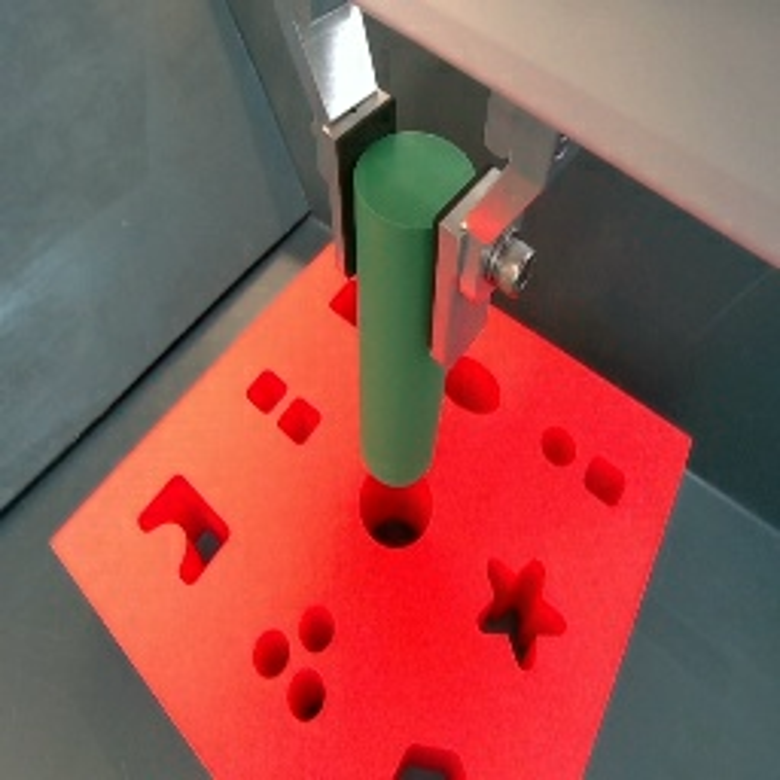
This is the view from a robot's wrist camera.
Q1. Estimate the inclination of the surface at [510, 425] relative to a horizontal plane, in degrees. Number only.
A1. 1

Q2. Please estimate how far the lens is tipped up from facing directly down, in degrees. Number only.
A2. 36

